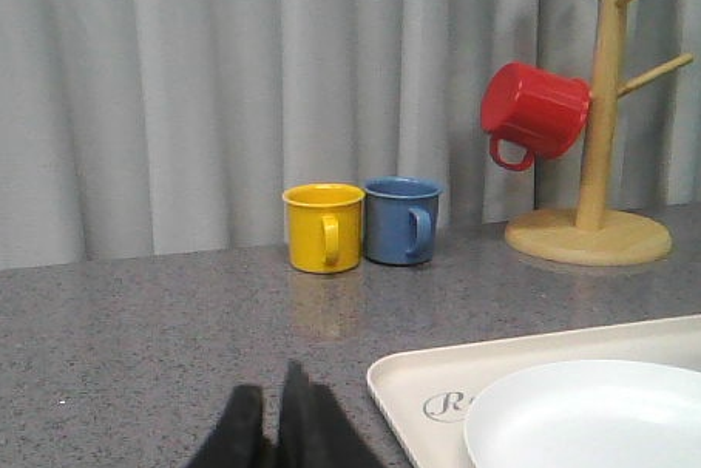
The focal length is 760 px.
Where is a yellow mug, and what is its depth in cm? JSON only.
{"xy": [323, 210], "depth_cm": 66.4}
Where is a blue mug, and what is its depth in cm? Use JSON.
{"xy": [402, 203], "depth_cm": 67.7}
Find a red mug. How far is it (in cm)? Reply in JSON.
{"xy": [536, 110], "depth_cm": 65.9}
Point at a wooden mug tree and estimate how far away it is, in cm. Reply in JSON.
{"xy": [590, 234], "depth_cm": 73.2}
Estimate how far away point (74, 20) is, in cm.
69.8
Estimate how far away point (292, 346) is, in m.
0.555
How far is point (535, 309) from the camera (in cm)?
60.0
